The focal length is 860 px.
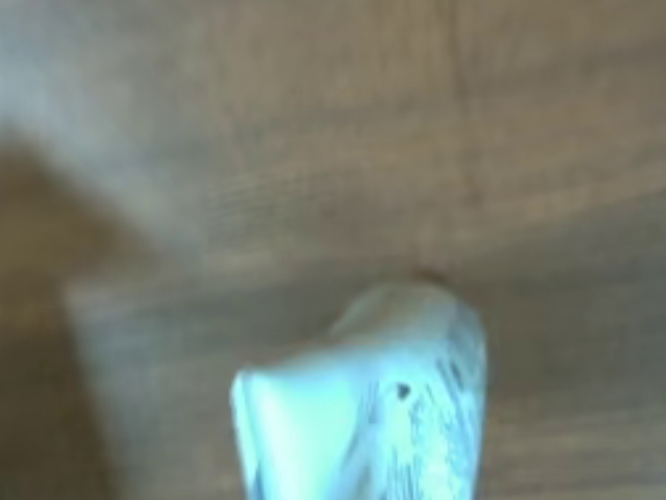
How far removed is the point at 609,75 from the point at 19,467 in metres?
0.262

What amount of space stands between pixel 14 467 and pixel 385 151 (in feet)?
0.612

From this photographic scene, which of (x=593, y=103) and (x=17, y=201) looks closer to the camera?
(x=593, y=103)

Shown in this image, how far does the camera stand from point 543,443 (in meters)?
0.302

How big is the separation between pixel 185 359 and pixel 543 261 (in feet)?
0.443

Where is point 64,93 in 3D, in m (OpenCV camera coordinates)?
(-0.099, -0.058, 0.319)

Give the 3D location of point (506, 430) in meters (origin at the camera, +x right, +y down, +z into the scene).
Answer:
(0.062, 0.064, 0.304)

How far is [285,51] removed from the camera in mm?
305

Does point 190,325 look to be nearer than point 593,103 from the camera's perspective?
No

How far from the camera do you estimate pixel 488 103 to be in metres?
0.296

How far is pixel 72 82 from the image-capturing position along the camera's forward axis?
31.9 centimetres

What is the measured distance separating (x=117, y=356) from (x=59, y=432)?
38 millimetres

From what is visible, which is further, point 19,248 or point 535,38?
point 19,248

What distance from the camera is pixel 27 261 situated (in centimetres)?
32.7

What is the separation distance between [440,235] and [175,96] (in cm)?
10.9

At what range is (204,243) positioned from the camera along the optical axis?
1.036ft

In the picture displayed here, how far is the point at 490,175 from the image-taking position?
29.8 cm

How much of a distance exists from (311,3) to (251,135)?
0.052m

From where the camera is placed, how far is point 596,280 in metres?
0.295

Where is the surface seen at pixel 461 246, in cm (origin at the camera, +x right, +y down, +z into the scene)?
(4.6, -0.2, 30.1)

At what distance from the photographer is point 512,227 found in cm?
29.8
